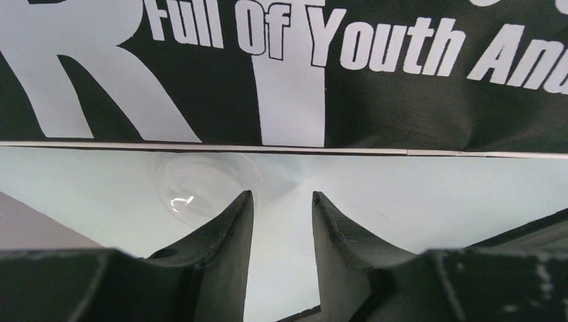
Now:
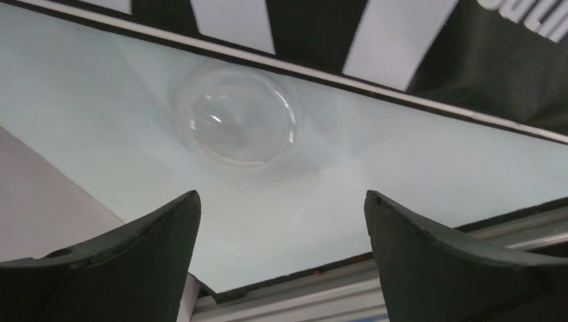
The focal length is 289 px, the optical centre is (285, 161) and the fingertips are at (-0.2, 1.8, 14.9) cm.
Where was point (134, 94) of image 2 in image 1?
[128, 185]
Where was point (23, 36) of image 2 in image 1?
[48, 165]
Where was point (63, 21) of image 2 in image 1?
[67, 148]
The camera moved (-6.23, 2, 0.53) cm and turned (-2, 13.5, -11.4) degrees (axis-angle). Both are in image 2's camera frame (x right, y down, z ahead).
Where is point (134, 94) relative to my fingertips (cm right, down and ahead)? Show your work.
Match in image 1: (128, 185)
Lens distortion: small
Corrected for the turn = (128, 185) rotated by (2, -13.5, 11.4) degrees = (24, 134)
Shift in x = 24 − 134 = -110 px
Pixels from centre = 24 − 285 = -261 px
Depth = (focal length × move right − pixels from centre × move ahead) / shift = (289 × (-6.23) − (-261) × 0.53) / (-110) = (-1800.47 − (-138.33)) / (-110) = -1662.14 / (-110) = 15.1 cm
Right of the camera = (x − centre x) × depth / focal length = (134 − 285) × 15.1 / 289 = -7.9 cm
Down from the camera = (y − centre y) × depth / focal length = (94 − 161) × 15.1 / 289 = -3.5 cm
From the fingertips = (right, down, depth) − fingertips = (-7.9, -3.5, 15.1) − (-0.2, 1.8, 14.9) = (-7.7, -5.3, 0.2) cm
Would the fingertips close on that exact spot? no
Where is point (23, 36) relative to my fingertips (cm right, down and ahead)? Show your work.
Match in image 1: (48, 165)
Lens distortion: small
Corrected for the turn = (48, 165) rotated by (2, -13.5, 11.4) degrees = (-91, 86)
Shift in x = -91 − 23 = -114 px
Pixels from centre = -91 − 285 = -376 px
Depth = (focal length × move right − pixels from centre × move ahead) / shift = (289 × (-6.23) − (-376) × 0.53) / (-114) = (-1800.47 − (-199.28)) / (-114) = -1601.19 / (-114) = 14.0 cm
Right of the camera = (x − centre x) × depth / focal length = (23 − 285) × 14.0 / 289 = -12.7 cm
Down from the camera = (y − centre y) × depth / focal length = (36 − 161) × 14.0 / 289 = -6.1 cm
From the fingertips = (right, down, depth) − fingertips = (-12.7, -6.1, 14.0) − (-0.2, 1.8, 14.9) = (-12.5, -7.9, -0.9) cm
Would the fingertips close on that exact spot? no
